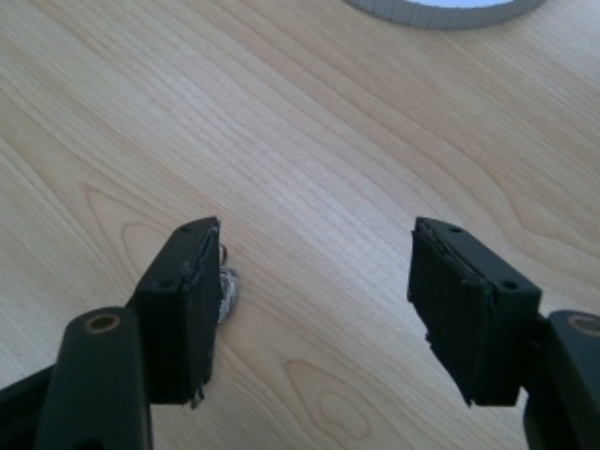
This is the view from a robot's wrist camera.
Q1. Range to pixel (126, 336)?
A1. About 6.3 cm.

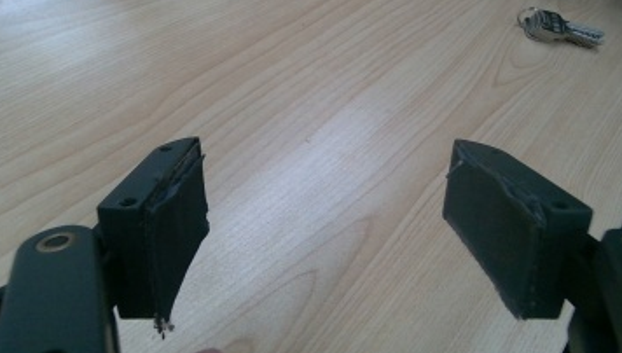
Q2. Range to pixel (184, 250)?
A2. About 9.2 cm.

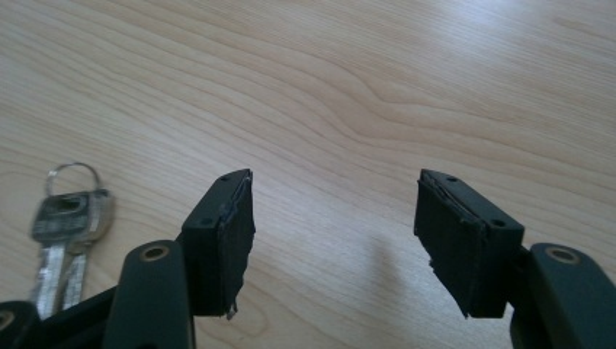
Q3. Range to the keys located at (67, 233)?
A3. About 12.1 cm.

